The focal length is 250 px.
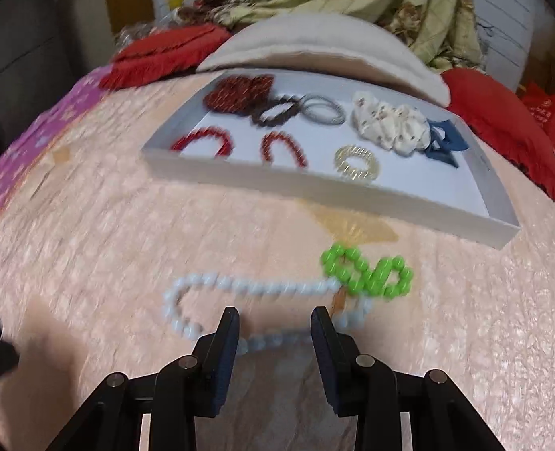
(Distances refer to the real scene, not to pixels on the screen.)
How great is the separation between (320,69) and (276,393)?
1.424 feet

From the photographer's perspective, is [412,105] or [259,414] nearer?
[259,414]

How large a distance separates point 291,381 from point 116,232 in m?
0.16

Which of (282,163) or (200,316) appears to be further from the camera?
(282,163)

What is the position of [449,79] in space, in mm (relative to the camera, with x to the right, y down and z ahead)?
(363, -324, 362)

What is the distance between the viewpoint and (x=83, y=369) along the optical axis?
0.10 meters

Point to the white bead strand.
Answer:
(252, 289)

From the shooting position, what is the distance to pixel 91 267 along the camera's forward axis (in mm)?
145

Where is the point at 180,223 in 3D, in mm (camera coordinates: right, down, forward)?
(-70, -2, 169)

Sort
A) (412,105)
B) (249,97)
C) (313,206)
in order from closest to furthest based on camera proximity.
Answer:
(313,206) < (249,97) < (412,105)

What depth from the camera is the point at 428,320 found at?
4.95 inches

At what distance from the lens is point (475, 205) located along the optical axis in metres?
0.19

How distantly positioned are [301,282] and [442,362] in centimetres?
10.5

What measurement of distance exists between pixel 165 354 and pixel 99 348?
0.161 feet

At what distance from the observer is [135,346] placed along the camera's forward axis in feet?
0.37

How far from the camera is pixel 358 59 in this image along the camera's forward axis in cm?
29.7

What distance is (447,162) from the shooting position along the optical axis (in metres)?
0.23

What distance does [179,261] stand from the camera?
149mm
